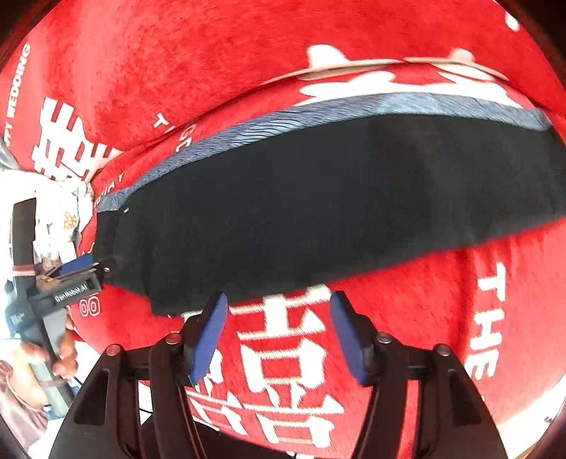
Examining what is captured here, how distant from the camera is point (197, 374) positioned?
0.07 metres

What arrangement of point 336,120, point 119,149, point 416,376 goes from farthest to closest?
point 119,149 → point 336,120 → point 416,376

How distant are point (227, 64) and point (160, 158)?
0.712 feet

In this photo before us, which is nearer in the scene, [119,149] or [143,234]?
[143,234]

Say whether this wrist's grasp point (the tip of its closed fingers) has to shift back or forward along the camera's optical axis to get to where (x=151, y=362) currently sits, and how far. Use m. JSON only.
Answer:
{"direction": "back", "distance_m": 0.070}

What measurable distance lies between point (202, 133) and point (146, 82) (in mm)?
129

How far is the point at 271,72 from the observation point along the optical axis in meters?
0.22

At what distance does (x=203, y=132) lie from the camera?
0.30 meters

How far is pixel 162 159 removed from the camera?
0.34 metres

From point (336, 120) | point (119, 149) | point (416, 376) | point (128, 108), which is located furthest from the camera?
point (119, 149)

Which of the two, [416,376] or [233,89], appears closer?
[416,376]

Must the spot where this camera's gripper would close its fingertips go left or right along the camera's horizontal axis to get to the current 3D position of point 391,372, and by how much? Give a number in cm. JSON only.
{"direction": "right", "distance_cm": 3.9}

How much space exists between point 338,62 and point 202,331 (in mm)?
314

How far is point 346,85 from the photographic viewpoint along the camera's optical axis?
0.716ft

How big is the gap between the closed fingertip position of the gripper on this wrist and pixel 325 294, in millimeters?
46

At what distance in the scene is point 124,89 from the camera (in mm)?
207

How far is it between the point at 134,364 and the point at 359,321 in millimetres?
98

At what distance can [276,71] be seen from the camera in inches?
8.71

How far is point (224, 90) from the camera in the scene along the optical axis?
9.72 inches

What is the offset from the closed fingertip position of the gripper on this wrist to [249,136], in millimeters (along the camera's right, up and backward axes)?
(-33, 150, -88)

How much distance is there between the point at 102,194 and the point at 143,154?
7.88 inches

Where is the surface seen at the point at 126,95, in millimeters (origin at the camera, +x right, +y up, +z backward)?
(-234, 224, -217)

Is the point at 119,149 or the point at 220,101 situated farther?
the point at 119,149

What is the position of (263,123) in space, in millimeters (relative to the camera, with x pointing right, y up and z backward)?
(-16, 127, -214)

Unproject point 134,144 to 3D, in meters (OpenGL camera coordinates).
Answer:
(-0.296, 0.197, -0.347)

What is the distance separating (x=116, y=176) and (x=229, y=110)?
1.120ft

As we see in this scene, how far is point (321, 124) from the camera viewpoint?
0.19m
